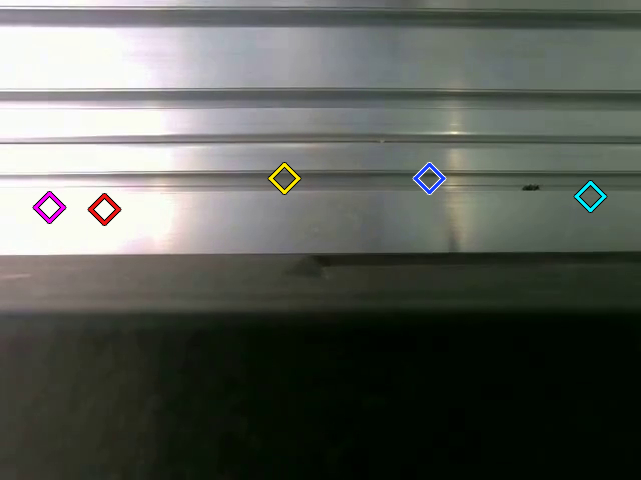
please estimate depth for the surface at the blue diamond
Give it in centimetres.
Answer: 20.9
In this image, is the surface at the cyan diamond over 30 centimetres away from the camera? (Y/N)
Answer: N
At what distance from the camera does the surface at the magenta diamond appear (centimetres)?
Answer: 20.2
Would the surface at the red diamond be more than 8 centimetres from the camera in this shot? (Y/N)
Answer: Y
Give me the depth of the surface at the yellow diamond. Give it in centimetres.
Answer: 20.6
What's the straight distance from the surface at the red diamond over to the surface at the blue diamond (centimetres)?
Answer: 17.0
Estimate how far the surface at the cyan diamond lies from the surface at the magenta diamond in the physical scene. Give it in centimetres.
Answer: 28.5
